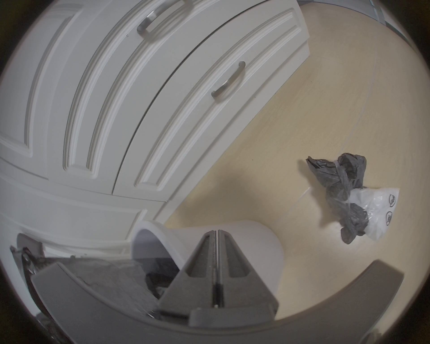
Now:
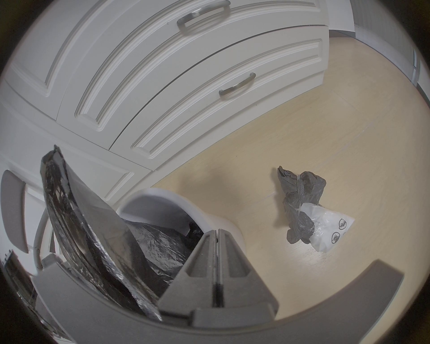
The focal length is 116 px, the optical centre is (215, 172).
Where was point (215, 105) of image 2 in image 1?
[212, 110]
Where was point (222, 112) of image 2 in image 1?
[222, 116]
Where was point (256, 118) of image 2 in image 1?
[260, 111]
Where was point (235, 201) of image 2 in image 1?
[268, 212]
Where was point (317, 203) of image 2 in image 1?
[361, 185]
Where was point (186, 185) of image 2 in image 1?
[206, 207]
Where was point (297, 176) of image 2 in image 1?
[335, 162]
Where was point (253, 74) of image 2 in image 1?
[242, 63]
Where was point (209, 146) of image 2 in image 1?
[218, 157]
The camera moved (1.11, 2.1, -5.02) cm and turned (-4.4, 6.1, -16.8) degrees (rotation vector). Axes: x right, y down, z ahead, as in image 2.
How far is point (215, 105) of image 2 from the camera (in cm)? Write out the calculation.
Same point in image 1: (212, 110)
Lens distortion: too large to triangulate
Estimated depth ≈ 29.2 cm
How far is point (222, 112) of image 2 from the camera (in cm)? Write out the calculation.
Same point in image 1: (222, 116)
Lens distortion: too large to triangulate
Estimated depth ≈ 31.6 cm
